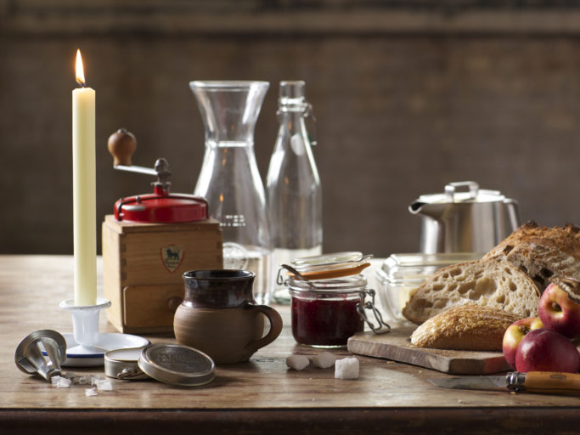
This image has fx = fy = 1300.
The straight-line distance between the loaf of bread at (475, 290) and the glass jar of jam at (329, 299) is 17 centimeters.
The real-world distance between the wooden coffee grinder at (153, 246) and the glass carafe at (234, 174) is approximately 17 centimeters.
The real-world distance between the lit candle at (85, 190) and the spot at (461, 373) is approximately 40 centimeters.
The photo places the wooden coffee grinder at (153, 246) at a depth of 140 centimeters.
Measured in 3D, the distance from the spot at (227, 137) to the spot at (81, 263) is 33 centimeters.
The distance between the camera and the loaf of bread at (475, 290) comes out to 141 centimeters.
